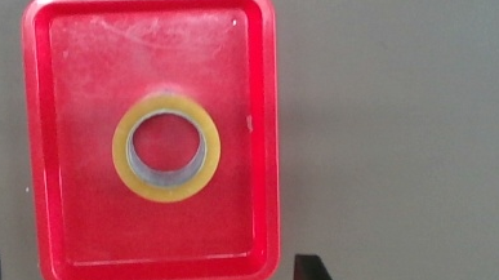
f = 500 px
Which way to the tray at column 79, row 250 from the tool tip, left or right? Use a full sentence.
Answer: To grasp the tray at column 79, row 250, the jaws have to slide left.
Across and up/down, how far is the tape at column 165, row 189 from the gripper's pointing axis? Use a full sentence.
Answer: The sideways and vertical offset from the gripper's axis to the tape at column 165, row 189 is 0.006 m to the left and 0.090 m down.
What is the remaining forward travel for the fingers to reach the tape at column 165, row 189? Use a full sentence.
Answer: In the pointing direction, the distance still to close between the jaws and the tape at column 165, row 189 is 0.348 m.
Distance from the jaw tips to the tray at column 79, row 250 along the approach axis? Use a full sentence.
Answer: Only counting the approach direction, the tray at column 79, row 250 is forward of the fingertip plane by 0.392 m.
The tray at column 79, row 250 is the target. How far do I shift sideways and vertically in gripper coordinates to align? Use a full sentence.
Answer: The in-plane displacement from the gripper axis to the tray at column 79, row 250 amounts to 0.107 m to the left and 0.178 m down.
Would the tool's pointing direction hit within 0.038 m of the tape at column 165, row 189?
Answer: No
